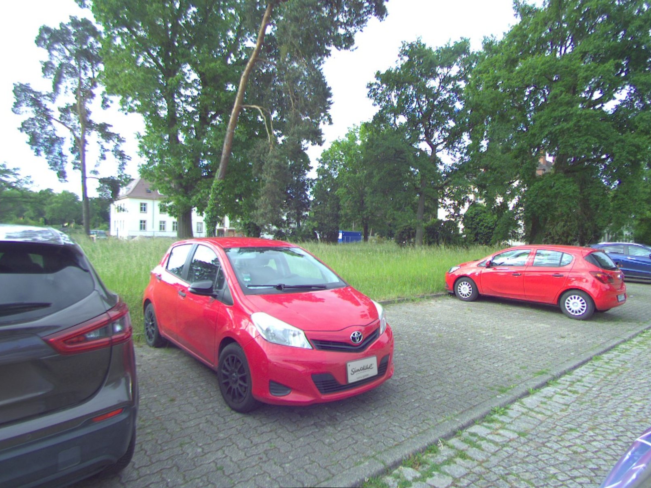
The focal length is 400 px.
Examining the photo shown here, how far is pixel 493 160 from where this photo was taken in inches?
1169

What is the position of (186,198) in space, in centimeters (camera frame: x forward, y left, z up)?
(2806, 966, 308)

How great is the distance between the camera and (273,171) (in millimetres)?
23482

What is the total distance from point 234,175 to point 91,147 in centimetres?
2088

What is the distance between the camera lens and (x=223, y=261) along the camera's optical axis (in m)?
4.19

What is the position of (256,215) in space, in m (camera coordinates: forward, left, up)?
(25.19, 4.30, 1.70)

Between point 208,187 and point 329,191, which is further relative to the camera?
point 329,191

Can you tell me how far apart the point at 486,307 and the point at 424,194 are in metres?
25.9

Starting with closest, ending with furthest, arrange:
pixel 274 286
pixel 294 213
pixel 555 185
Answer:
1. pixel 274 286
2. pixel 555 185
3. pixel 294 213

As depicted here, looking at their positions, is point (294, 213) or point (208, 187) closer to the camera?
point (208, 187)

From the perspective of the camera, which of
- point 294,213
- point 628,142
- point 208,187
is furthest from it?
point 294,213

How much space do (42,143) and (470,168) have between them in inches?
1568

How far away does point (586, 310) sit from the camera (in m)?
8.25

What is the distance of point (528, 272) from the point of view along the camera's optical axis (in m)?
9.21

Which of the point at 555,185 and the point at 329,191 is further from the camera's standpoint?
the point at 329,191

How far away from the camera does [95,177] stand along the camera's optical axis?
38.9 metres

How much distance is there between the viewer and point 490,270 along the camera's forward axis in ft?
32.1

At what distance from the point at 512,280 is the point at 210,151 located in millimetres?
26476

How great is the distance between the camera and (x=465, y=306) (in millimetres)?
9144

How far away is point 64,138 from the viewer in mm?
39188

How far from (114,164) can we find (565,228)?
52.7 m

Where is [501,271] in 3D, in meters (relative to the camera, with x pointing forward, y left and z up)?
(9.56, -4.16, -0.62)

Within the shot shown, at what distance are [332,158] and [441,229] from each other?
20108 millimetres
